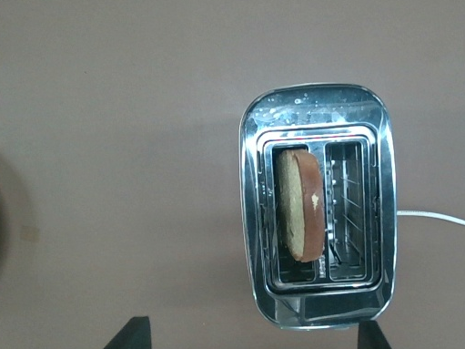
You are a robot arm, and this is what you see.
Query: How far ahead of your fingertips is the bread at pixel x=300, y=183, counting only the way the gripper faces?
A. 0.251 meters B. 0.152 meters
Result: B
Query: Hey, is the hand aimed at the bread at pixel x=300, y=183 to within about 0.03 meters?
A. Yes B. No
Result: B
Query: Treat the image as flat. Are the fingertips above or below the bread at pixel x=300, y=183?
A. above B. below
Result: B
